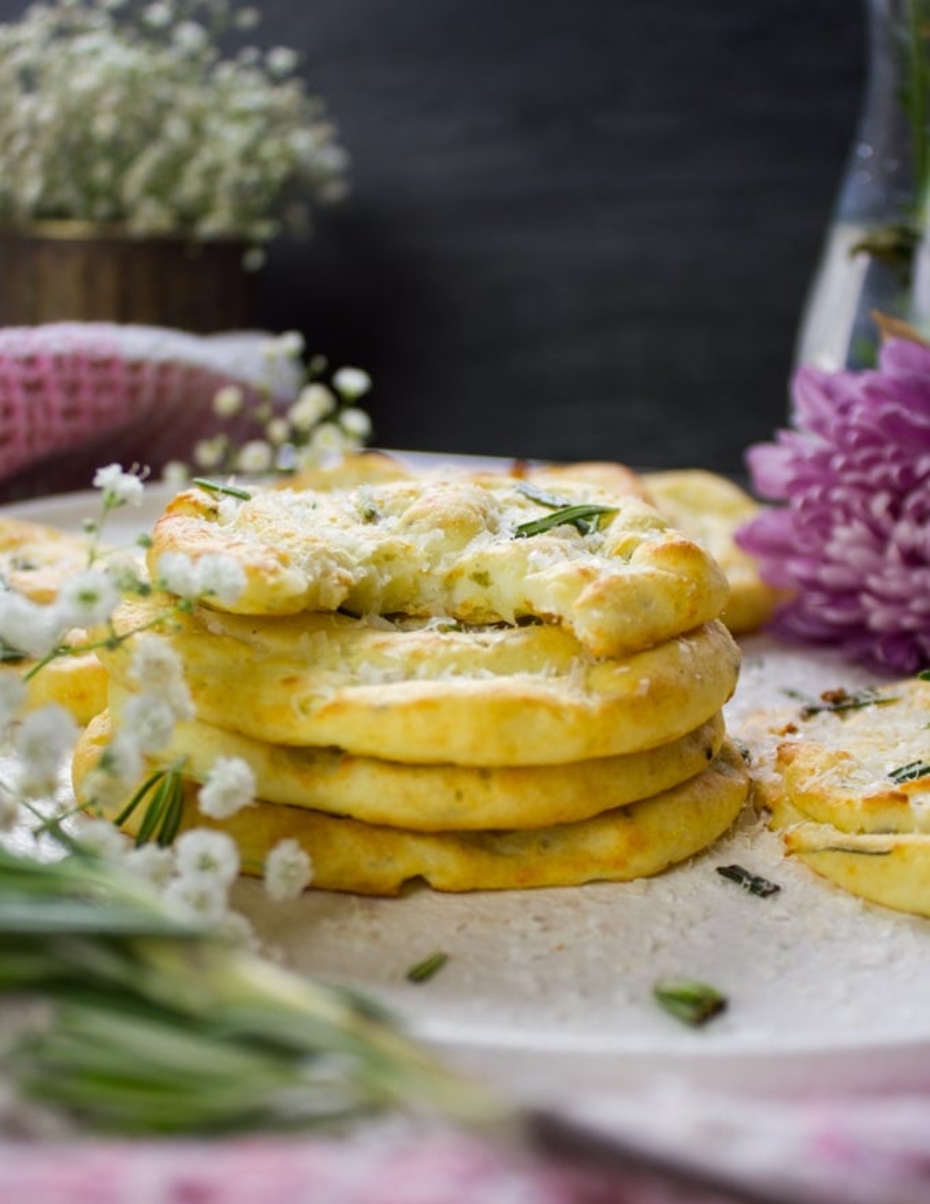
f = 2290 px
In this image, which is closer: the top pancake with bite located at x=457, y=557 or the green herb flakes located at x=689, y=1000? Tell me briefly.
The green herb flakes is closer to the camera.
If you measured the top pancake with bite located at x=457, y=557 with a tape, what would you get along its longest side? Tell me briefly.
Best guess, 86mm.
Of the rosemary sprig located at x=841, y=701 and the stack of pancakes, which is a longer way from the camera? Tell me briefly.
The rosemary sprig is further.
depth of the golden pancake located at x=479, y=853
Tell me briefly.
331mm from the camera.
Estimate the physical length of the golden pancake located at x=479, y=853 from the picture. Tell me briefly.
It's 92mm long.
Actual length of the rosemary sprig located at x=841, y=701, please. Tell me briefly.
19mm end to end.
